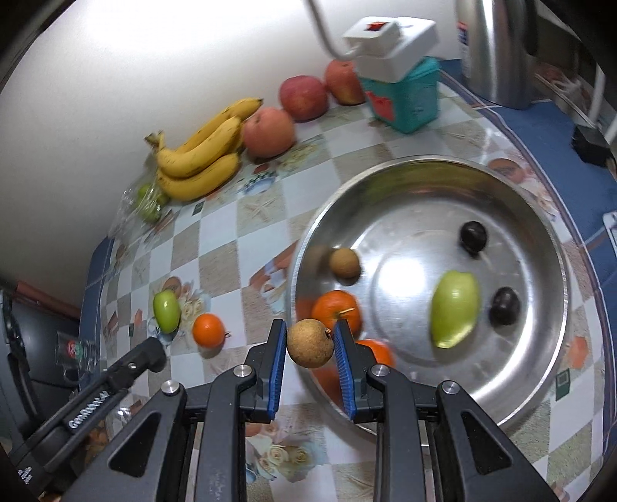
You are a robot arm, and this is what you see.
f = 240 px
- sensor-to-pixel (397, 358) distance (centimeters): 16.6
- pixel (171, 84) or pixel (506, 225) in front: pixel (506, 225)
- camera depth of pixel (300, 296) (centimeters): 18.7
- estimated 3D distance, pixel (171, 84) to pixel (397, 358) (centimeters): 51.2
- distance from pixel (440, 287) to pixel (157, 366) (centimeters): 22.9
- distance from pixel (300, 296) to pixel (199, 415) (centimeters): 13.1
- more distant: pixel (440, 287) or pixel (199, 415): pixel (440, 287)
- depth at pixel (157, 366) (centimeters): 15.8
